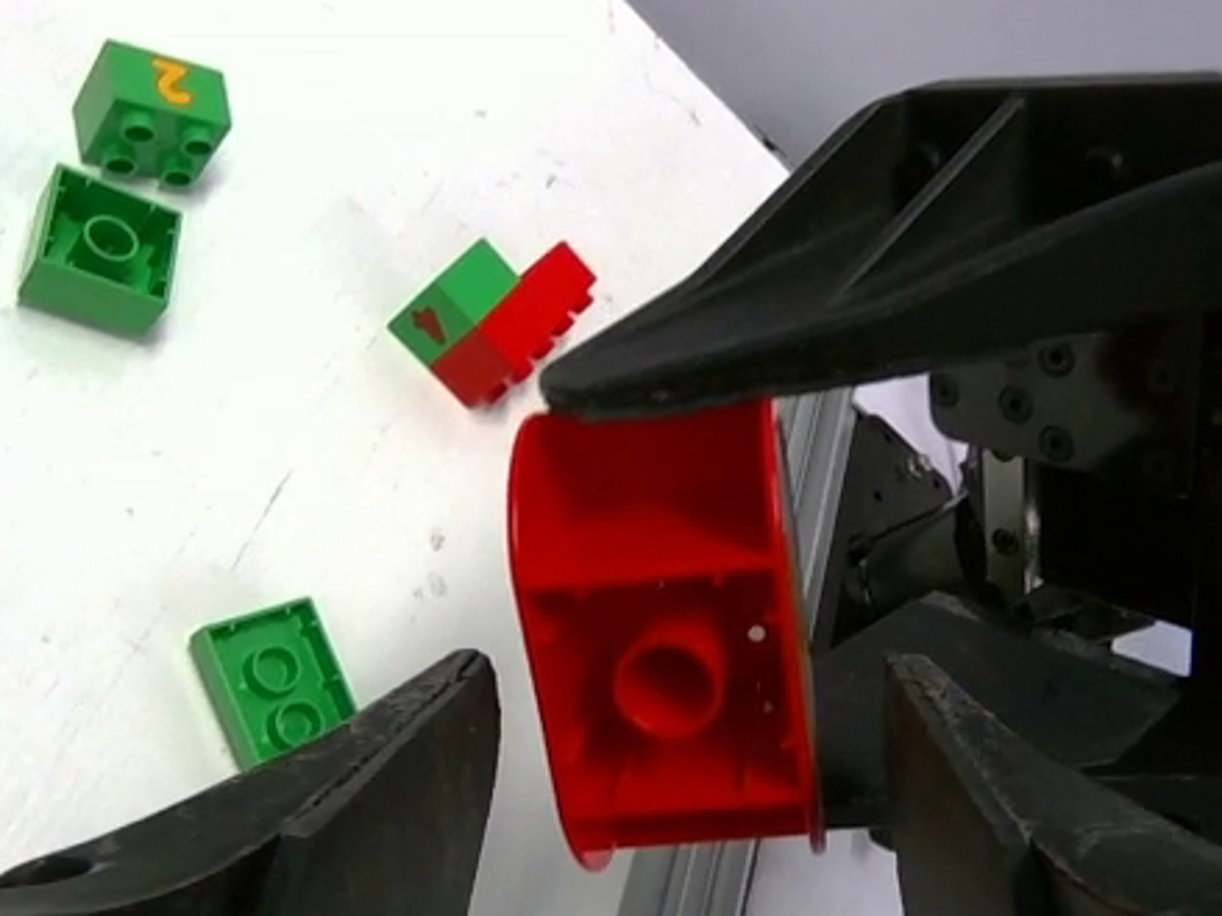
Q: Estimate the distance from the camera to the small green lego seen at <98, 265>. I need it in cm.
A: Roughly 28.5 centimeters from the viewpoint.
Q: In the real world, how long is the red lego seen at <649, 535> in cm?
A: Best guess, 5.3 centimeters.
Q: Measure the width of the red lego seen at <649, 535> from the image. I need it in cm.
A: Somewhere near 3.2 centimeters.
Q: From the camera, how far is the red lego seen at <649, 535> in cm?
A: I'd estimate 13.1 centimeters.
